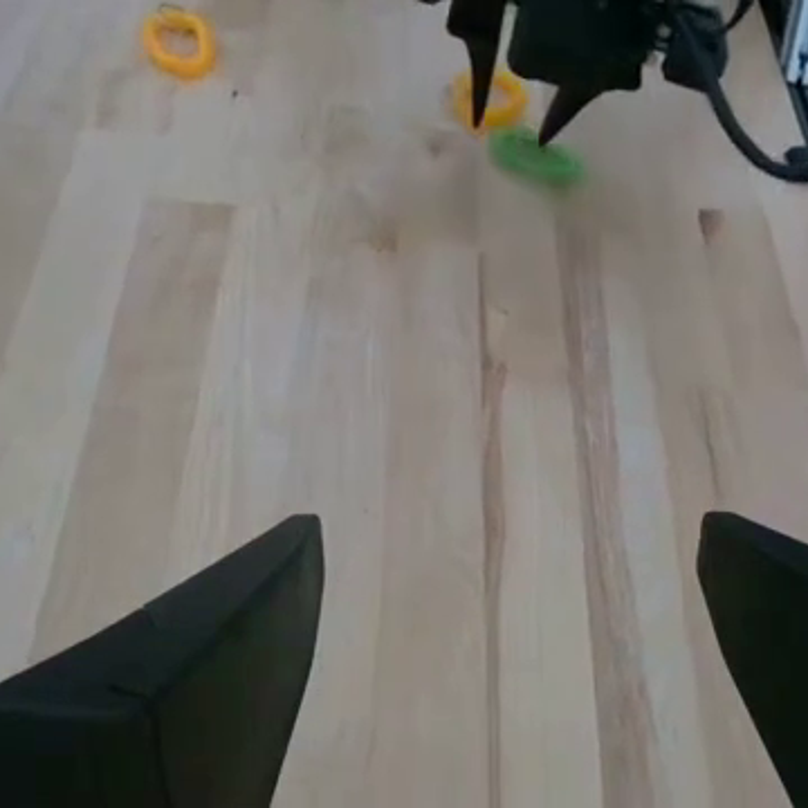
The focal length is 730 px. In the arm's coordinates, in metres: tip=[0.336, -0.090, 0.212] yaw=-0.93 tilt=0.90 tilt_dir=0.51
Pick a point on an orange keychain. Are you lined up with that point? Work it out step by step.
Orange keychain: at (173, 63)
Spot straight below the gripper: (378, 728)
Offset right in the image ~ -0.145 m
Offset up in the image ~ 0.375 m
Image right, in the arm's axes = (cos(yaw), sin(yaw)) = (cos(-0.93), sin(-0.93)) = (0.598, -0.802)
Image up, in the arm's axes = (-sin(yaw), cos(yaw)) = (0.802, 0.598)
Move = offset right * image right + offset up * image up = -0.145 * (0.598, -0.802) + 0.375 * (0.802, 0.598) = (0.214, 0.341) m
New position = tip + move = (0.336, -0.090) + (0.214, 0.341) = (0.550, 0.251) m
Distance to move = sqrt(0.214**2 + 0.341**2) = 0.403 m
Lined up (within 0.02 m)? 0.403 >= 0.02, so no
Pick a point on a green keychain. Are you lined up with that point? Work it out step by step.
Green keychain: at (548, 164)
Spot straight below the gripper: (378, 728)
Offset right in the image ~ 0.091 m
Offset up in the image ~ 0.323 m
Image right, in the arm's axes = (cos(yaw), sin(yaw)) = (cos(-0.93), sin(-0.93)) = (0.598, -0.802)
Image up, in the arm's axes = (-sin(yaw), cos(yaw)) = (0.802, 0.598)
Move = offset right * image right + offset up * image up = 0.091 * (0.598, -0.802) + 0.323 * (0.802, 0.598) = (0.313, 0.120) m
New position = tip + move = (0.336, -0.090) + (0.313, 0.120) = (0.649, 0.030) m
Distance to move = sqrt(0.313**2 + 0.120**2) = 0.335 m
Lined up (within 0.02 m)? 0.335 >= 0.02, so no
